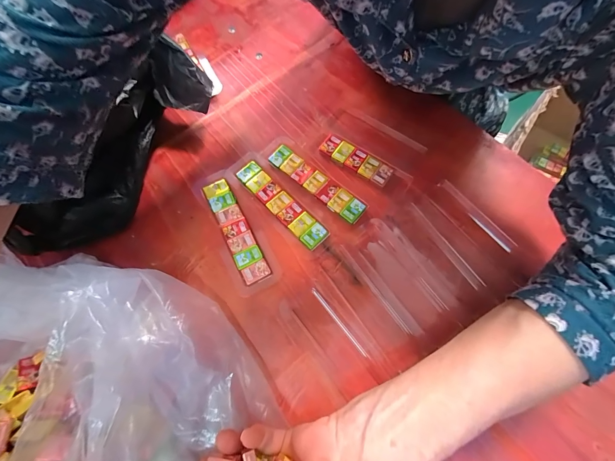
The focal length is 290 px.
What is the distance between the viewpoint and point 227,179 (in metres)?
0.32

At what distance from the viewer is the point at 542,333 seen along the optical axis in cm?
17.5

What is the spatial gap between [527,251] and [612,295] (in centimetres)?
12.3

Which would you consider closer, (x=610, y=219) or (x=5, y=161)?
(x=5, y=161)

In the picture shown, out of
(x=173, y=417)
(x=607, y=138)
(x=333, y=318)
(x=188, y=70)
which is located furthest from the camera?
(x=188, y=70)

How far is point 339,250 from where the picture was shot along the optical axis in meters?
0.29

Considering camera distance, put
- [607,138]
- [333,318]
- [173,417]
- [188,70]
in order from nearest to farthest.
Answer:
[607,138] < [173,417] < [333,318] < [188,70]

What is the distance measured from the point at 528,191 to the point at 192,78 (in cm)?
37.7

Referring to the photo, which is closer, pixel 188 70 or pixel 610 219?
pixel 610 219

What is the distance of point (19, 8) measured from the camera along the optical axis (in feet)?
0.45

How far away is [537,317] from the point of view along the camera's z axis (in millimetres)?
182

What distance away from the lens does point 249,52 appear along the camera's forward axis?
1.290 ft

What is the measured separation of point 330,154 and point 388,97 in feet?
0.40

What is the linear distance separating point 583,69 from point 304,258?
0.25 meters

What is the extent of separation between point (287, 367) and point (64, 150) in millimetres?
232

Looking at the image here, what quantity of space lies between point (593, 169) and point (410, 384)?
182 millimetres

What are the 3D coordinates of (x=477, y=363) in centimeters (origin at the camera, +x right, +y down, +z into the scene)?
(10.4, 8.1, 17.7)

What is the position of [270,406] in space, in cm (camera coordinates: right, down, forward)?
(-3.0, 14.4, 23.8)

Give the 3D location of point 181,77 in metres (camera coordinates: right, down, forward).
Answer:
(-0.133, -0.162, 0.307)

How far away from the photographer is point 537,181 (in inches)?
12.10

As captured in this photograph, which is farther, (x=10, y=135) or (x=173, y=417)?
(x=173, y=417)

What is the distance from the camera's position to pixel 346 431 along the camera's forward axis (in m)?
0.18

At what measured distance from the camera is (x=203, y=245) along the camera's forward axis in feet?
0.97
